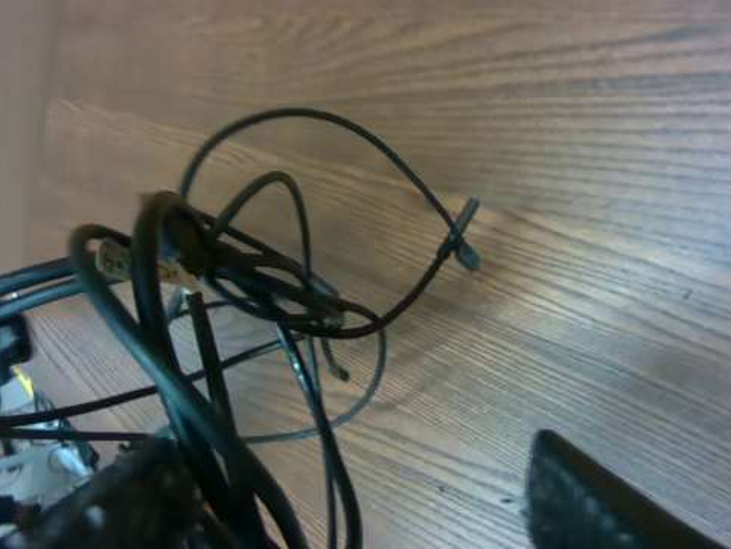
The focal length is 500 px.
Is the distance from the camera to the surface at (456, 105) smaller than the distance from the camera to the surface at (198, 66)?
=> Yes
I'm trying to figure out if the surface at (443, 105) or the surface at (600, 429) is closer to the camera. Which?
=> The surface at (600, 429)
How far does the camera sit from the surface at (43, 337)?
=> Approximately 75.0 cm
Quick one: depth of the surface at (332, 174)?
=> Approximately 41.5 cm
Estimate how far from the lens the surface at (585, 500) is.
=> Approximately 7.0 cm
